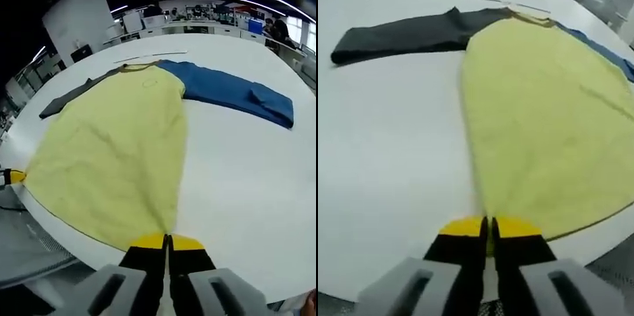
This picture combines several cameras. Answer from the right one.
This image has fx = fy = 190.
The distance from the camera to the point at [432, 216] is 12.8 cm.
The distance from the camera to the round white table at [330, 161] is 13.0 cm.
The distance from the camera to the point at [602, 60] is 28.1 cm.
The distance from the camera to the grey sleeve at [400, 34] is 21.7 cm.
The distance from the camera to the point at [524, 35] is 25.7 cm.
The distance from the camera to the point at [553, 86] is 20.4 cm.
